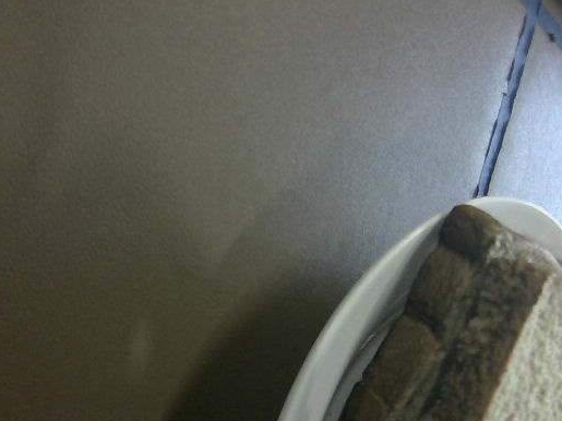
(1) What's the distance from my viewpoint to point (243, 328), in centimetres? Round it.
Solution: 16 centimetres from the camera.
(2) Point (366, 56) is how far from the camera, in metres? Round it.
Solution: Approximately 0.18 metres.
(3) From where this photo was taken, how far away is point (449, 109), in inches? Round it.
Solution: That's 8 inches.
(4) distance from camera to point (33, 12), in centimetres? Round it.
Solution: It's roughly 11 centimetres from the lens.
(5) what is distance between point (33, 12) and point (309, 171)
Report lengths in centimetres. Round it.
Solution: 9 centimetres or so.
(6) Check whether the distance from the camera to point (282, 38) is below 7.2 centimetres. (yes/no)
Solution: No.
